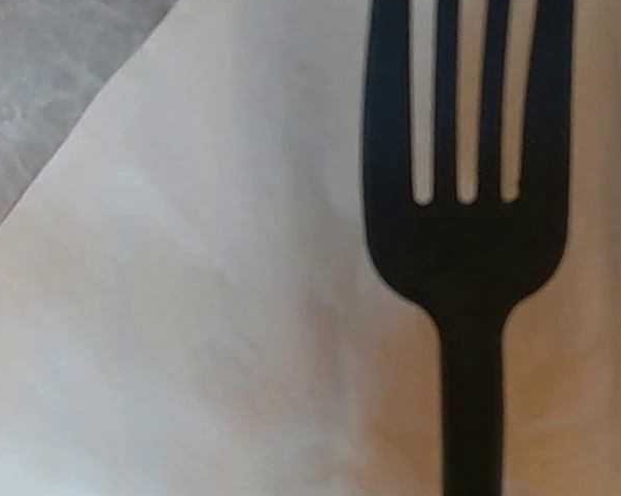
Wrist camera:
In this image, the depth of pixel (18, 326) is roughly 12.4 cm.
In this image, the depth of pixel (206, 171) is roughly 10.4 cm.
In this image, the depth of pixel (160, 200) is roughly 10.8 cm.
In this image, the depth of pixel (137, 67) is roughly 10.6 cm.
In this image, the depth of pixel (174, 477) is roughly 11.7 cm.
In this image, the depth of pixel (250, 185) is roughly 10.2 cm.
